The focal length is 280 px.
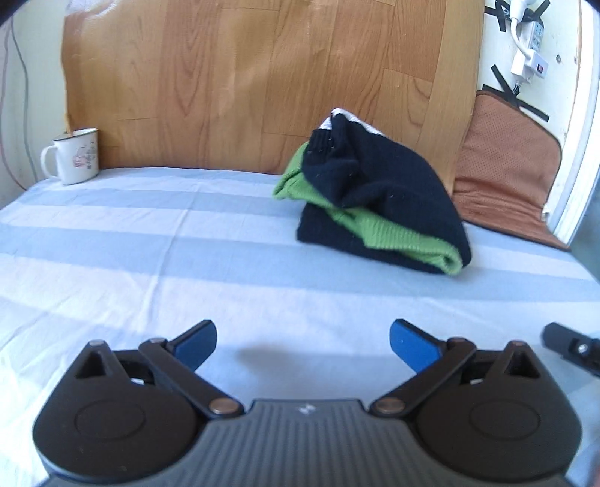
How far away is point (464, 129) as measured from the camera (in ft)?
1.344

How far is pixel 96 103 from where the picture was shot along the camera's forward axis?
33.0 centimetres

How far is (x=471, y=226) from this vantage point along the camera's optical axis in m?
0.389

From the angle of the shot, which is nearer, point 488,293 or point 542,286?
point 488,293

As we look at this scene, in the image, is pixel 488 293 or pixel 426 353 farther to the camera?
pixel 488 293

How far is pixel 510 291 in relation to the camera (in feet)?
0.825

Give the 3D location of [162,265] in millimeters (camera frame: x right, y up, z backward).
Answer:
(-122, -7, -216)

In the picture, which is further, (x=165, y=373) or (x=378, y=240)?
(x=378, y=240)

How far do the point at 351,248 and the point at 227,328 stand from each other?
13.7 cm

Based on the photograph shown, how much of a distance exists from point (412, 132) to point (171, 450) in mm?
503

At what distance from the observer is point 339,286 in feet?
0.742

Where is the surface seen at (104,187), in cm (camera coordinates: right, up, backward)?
(-30.6, 10.6, -33.5)

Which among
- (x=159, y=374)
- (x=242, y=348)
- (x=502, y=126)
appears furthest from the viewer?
(x=502, y=126)

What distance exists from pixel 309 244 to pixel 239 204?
0.377ft

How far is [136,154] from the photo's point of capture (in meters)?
0.401

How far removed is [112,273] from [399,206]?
258 millimetres

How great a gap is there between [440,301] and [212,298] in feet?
0.619

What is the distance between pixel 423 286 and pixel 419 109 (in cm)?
32.6

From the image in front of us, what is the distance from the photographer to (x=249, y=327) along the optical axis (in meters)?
0.179

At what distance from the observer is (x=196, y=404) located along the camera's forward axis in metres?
0.061

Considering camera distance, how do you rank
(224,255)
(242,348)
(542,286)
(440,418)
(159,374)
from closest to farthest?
(440,418), (159,374), (242,348), (224,255), (542,286)

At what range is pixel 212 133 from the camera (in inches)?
15.82

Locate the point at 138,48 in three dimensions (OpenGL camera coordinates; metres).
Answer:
(-0.267, 0.334, -0.289)
